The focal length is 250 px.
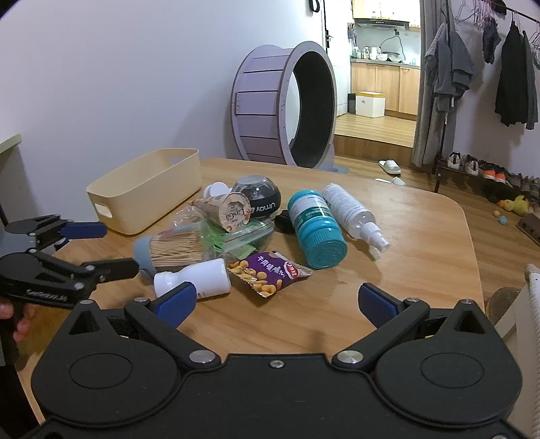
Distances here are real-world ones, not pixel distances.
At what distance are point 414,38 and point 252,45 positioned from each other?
9.748 ft

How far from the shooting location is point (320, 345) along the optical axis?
18.8 cm

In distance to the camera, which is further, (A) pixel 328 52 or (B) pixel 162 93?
(A) pixel 328 52

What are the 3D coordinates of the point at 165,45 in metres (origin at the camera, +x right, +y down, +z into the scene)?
(-0.474, -0.767, 0.796)

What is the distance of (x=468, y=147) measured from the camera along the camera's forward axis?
4.645 feet

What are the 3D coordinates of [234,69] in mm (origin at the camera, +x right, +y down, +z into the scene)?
(-234, -861, 1199)

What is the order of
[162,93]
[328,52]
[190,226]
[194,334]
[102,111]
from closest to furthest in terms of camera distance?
1. [194,334]
2. [190,226]
3. [102,111]
4. [162,93]
5. [328,52]

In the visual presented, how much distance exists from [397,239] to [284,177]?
24.5 centimetres

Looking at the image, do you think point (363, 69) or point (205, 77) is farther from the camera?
point (363, 69)

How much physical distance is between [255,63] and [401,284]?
122.1 centimetres

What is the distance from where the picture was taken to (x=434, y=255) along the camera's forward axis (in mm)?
264

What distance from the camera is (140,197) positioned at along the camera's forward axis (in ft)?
1.042

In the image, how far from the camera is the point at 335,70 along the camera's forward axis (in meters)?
2.403

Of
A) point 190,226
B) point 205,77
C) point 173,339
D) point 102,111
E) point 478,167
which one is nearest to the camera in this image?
point 173,339

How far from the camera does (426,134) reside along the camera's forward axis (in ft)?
5.039

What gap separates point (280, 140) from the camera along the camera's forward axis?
109.8 centimetres

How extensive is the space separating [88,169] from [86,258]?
634mm

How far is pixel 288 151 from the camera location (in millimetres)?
1169

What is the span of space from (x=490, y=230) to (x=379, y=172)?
93.1 cm

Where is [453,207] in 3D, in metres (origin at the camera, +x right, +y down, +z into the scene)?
(0.303, -0.030, 0.352)

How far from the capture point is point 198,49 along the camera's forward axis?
0.949 metres

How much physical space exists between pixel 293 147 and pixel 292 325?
1.607m
